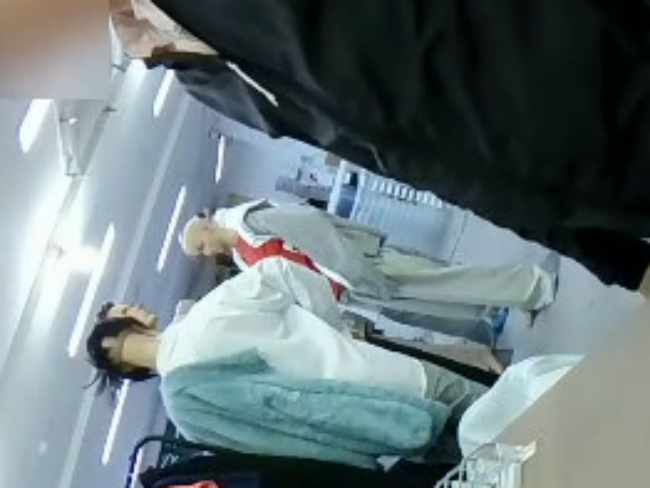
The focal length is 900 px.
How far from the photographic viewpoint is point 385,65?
2.562ft

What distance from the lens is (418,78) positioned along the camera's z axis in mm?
779

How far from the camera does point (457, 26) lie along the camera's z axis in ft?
2.505

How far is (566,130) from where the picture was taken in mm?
773
